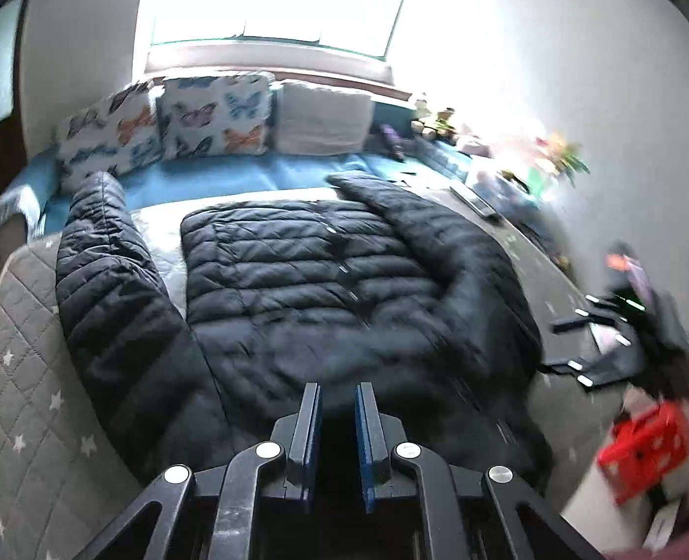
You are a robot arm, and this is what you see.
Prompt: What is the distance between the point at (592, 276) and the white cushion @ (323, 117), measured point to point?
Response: Just about 1.83 metres.

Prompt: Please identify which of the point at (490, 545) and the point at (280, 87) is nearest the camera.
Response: It looks like the point at (490, 545) is nearer.

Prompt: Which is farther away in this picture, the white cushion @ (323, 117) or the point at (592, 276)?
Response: It's the white cushion @ (323, 117).

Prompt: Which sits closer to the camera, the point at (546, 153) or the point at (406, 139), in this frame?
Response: The closer one is the point at (546, 153).

